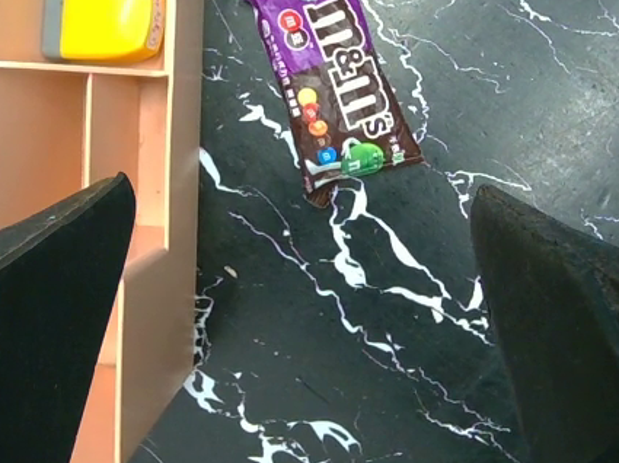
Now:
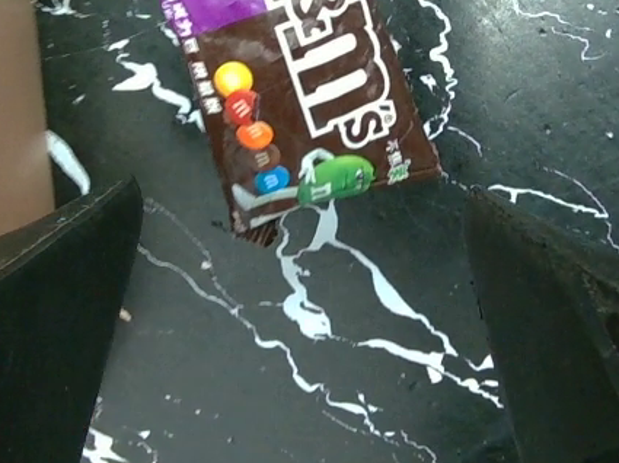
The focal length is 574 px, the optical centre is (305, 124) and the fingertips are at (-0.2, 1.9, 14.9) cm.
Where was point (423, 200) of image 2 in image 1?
[416, 182]
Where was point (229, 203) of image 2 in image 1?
[303, 171]
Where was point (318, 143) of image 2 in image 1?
[351, 134]
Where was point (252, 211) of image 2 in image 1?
[316, 176]
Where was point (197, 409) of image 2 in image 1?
[276, 351]
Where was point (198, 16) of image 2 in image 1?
[290, 65]
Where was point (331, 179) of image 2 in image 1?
[359, 157]
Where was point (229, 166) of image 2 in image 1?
[303, 150]
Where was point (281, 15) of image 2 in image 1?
[331, 65]
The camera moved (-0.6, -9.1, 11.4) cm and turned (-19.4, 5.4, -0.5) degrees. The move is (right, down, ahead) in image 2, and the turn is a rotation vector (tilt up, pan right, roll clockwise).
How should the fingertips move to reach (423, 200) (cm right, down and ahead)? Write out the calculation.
Same point in image 1: (416, 182)
Lens distortion: small
With the camera's turn undone = (416, 182) rotated by (19.4, -5.4, 0.5) degrees = (362, -14)
Disparity in y = -14 − 200 = -214 px
Pixels from centre = -14 − 124 = -138 px
Depth = (focal length × move down − pixels from centre × move ahead) ÷ disparity = (574 × (-9.1) − (-138) × 11.4) ÷ (-214) = (-5223.4 − (-1573.2)) ÷ (-214) = -3650.2 ÷ (-214) = 17.1 cm
Right of the camera = (x − centre x) × depth ÷ focal length = (423 − 305) × 17.1 ÷ 574 = 3.5 cm
Down from the camera = (y − centre y) × depth ÷ focal length = (200 − 124) × 17.1 ÷ 574 = 2.3 cm
From the fingertips = (right, down, depth) − fingertips = (3.5, 2.3, 17.1) − (-0.2, 1.9, 14.9) = (3.7, 0.4, 2.2) cm
Would closing now pinch that exact spot? no
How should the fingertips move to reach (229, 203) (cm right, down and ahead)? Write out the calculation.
Same point in image 1: (303, 171)
Lens distortion: small
With the camera's turn undone = (303, 171) rotated by (19.4, -5.4, 0.5) degrees = (248, -27)
Disparity in y = -27 − 203 = -230 px
Pixels from centre = -27 − 124 = -151 px
Depth = (focal length × move down − pixels from centre × move ahead) ÷ disparity = (574 × (-9.1) − (-151) × 11.4) ÷ (-230) = (-5223.4 − (-1721.4)) ÷ (-230) = -3502 ÷ (-230) = 15.2 cm
Right of the camera = (x − centre x) × depth ÷ focal length = (229 − 305) × 15.2 ÷ 574 = -2.0 cm
Down from the camera = (y − centre y) × depth ÷ focal length = (203 − 124) × 15.2 ÷ 574 = 2.1 cm
From the fingertips = (right, down, depth) − fingertips = (-2.0, 2.1, 15.2) − (-0.2, 1.9, 14.9) = (-1.8, 0.2, 0.3) cm
Would closing now pinch that exact spot? yes
